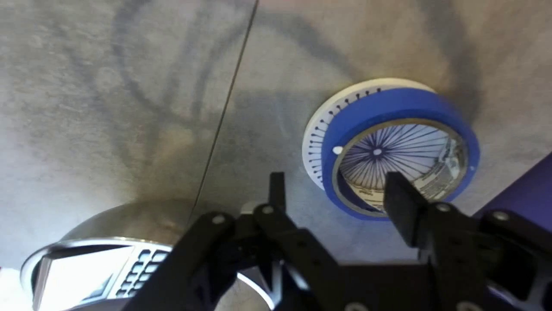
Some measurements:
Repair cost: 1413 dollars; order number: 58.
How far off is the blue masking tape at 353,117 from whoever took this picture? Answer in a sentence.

The camera is separated from the blue masking tape at 353,117 by 18.7 cm.

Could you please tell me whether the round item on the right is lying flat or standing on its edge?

It is lying flat on the surface.

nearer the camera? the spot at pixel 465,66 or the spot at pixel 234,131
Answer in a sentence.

Of the spot at pixel 465,66 and the spot at pixel 234,131, the lower depth value goes to the spot at pixel 465,66.

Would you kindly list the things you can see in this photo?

I can see a roll of blue tape, a white disc with printed radiating lines, a shiny rounded metal object at the lower left, part of a purple object at the right edge, and black gripper fingers on a grey surface.

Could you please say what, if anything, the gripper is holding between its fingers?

The gripper does not appear to be holding anything between its fingers.

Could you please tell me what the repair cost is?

The repair cost is 1413 dollars.

